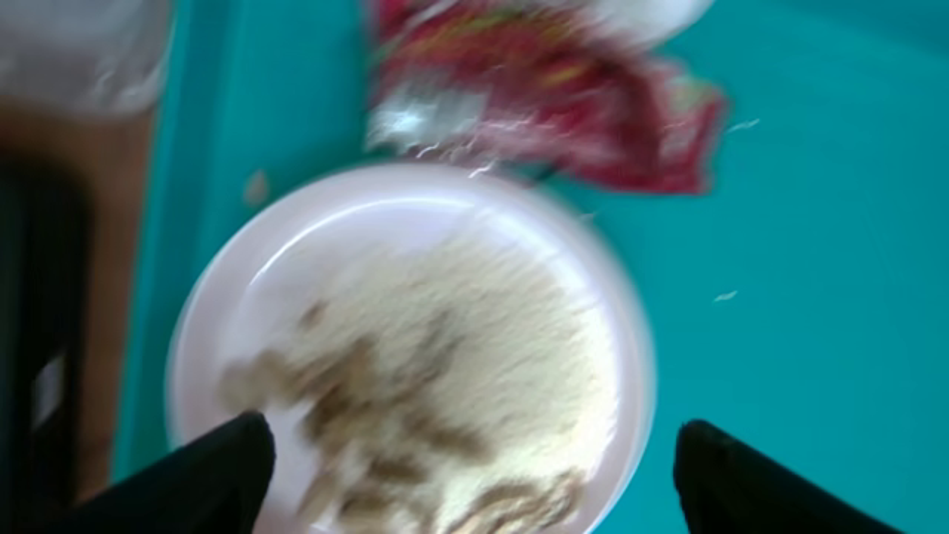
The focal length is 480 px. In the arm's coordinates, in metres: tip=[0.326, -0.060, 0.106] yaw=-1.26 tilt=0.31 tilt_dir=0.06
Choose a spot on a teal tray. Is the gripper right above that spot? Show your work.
Teal tray: at (805, 362)
Spot straight below the gripper: (455, 311)
Error right in the image ≈ 0.162 m
Error up in the image ≈ -0.028 m
Image right, in the arm's axes = (cos(yaw), sin(yaw)) = (cos(-1.26), sin(-1.26)) = (0.306, -0.952)
Image up, in the arm's axes = (-sin(yaw), cos(yaw)) = (0.952, 0.306)
Move = error right · image right + error up · image up = 0.162 · (0.306, -0.952) + (-0.028) · (0.952, 0.306) = (0.023, -0.163) m
Target = tip + move = (0.326, -0.060) + (0.023, -0.163) = (0.349, -0.223) m
Length of the move = √(0.023² + (-0.163)²) = 0.165 m
Lined up (within 0.02 m)? 0.165 ≥ 0.02, so no
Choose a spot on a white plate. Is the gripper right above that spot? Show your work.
White plate: at (396, 205)
Spot straight below the gripper: (455, 311)
Error right in the image ≈ -0.022 m
Error up in the image ≈ 0.043 m
Image right, in the arm's axes = (cos(yaw), sin(yaw)) = (cos(-1.26), sin(-1.26)) = (0.306, -0.952)
Image up, in the arm's axes = (-sin(yaw), cos(yaw)) = (0.952, 0.306)
Move = error right · image right + error up · image up = -0.022 · (0.306, -0.952) + 0.043 · (0.952, 0.306) = (0.034, 0.034) m
Target = tip + move = (0.326, -0.060) + (0.034, 0.034) = (0.360, -0.026) m
Length of the move = √(0.034² + 0.034²) = 0.048 m
Lined up (within 0.02 m)? 0.048 ≥ 0.02, so no
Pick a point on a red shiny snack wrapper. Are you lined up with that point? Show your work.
Red shiny snack wrapper: at (506, 88)
Spot straight below the gripper: (455, 311)
Error right in the image ≈ 0.018 m
Error up in the image ≈ 0.086 m
Image right, in the arm's axes = (cos(yaw), sin(yaw)) = (cos(-1.26), sin(-1.26)) = (0.306, -0.952)
Image up, in the arm's axes = (-sin(yaw), cos(yaw)) = (0.952, 0.306)
Move = error right · image right + error up · image up = 0.018 · (0.306, -0.952) + 0.086 · (0.952, 0.306) = (0.087, 0.009) m
Target = tip + move = (0.326, -0.060) + (0.087, 0.009) = (0.413, -0.051) m
Length of the move = √(0.087² + 0.009²) = 0.087 m
Lined up (within 0.02 m)? 0.087 ≥ 0.02, so no
